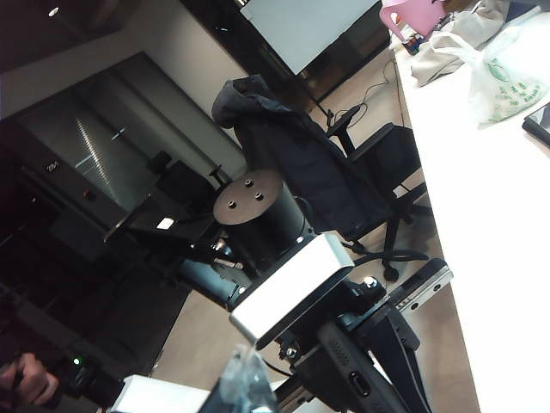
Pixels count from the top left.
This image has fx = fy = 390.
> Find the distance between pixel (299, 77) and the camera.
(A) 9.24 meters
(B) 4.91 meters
B
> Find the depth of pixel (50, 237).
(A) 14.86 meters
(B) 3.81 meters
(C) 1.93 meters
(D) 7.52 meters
B
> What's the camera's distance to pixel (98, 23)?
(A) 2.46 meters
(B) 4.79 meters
B
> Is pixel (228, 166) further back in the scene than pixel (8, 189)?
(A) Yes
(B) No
A
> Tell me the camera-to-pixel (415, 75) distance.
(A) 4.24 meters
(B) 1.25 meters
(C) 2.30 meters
B
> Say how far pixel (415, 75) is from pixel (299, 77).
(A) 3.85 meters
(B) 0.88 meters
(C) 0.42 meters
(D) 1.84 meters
A
